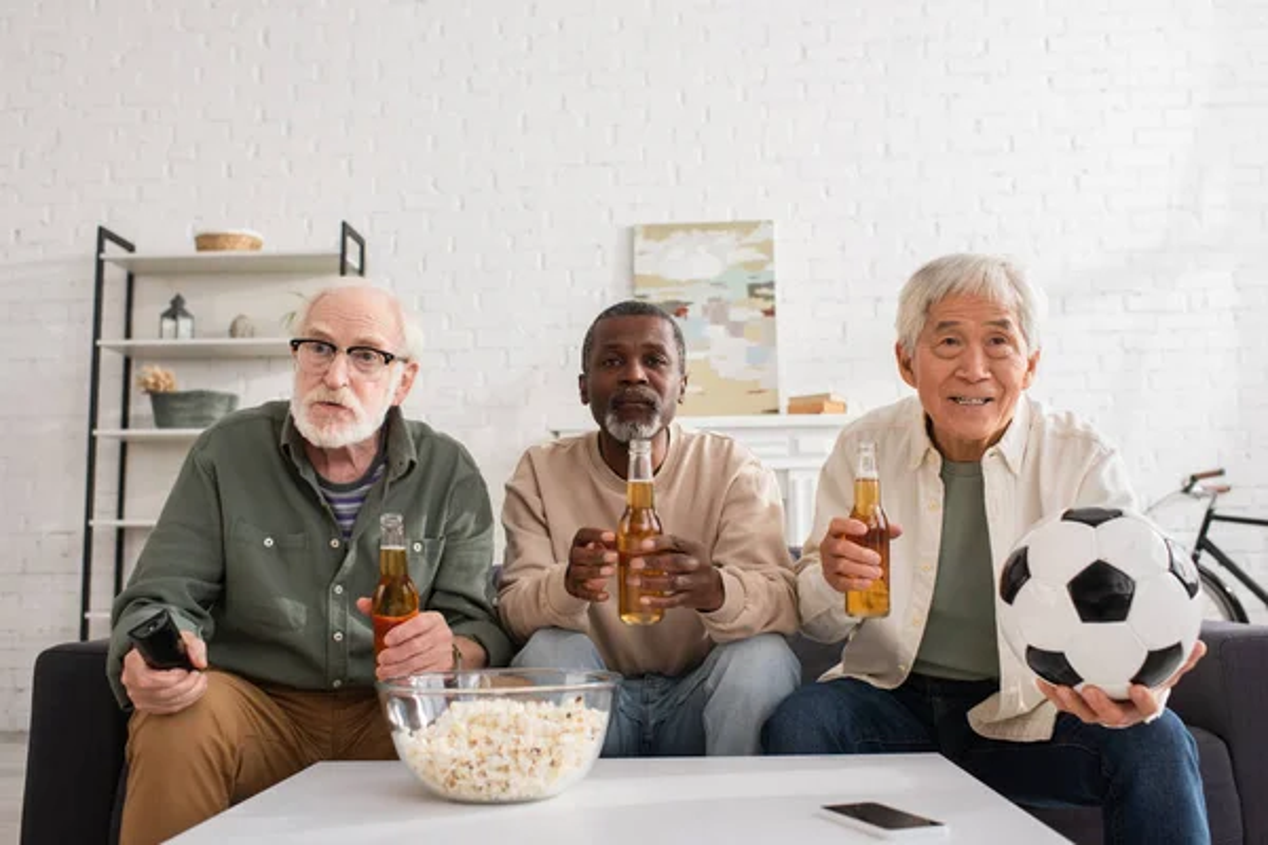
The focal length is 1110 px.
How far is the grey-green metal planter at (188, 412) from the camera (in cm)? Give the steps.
Edges: (151, 408), (237, 408)
Real size: about 34.1 cm
Apparent size = 237 - 151 = 86 px
Distance = focal length * real size / apparent size = 1110 * 34.1 / 86 = 440.1 cm
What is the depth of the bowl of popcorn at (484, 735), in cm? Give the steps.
Edges: (381, 700), (617, 685)
Real size: about 27.1 cm
Apparent size = sqrt((617 - 381)^2 + (700 - 685)^2) = 236 px
Distance = focal length * real size / apparent size = 1110 * 27.1 / 236 = 127.5 cm
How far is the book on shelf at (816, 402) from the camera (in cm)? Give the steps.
Edges: (786, 404), (845, 403)
Real size: about 22.4 cm
Apparent size = sqrt((845 - 786)^2 + (404 - 403)^2) = 59 px
Distance = focal length * real size / apparent size = 1110 * 22.4 / 59 = 421.4 cm
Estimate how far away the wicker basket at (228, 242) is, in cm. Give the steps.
Edges: (194, 241), (263, 240)
Real size: about 27.5 cm
Apparent size = sqrt((263 - 194)^2 + (241 - 240)^2) = 69 px
Distance = focal length * real size / apparent size = 1110 * 27.5 / 69 = 442.4 cm
